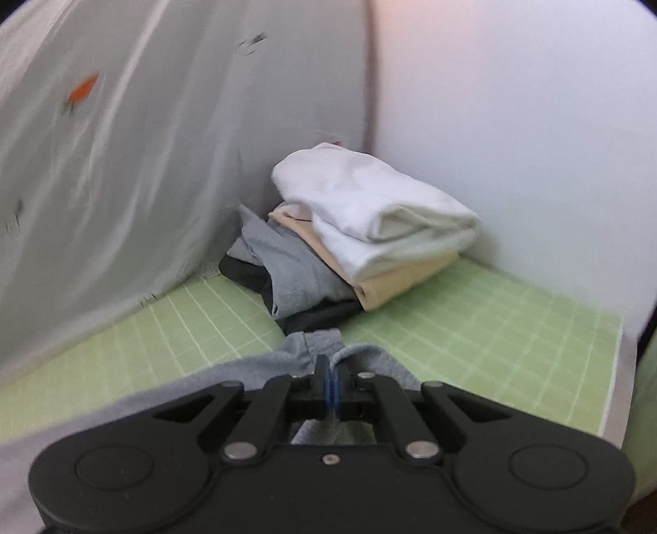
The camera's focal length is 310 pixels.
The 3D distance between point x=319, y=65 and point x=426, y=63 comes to 197 millimeters.
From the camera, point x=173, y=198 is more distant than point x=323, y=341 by 149 millimeters.
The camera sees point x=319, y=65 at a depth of 481 millimeters.
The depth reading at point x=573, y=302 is 389 millimeters.
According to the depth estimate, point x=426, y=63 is 464 millimeters from the camera.
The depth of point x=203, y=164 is 448 millimeters.
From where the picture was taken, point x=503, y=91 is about 380 millimeters away.
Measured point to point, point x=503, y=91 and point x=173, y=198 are 559 millimeters apart.
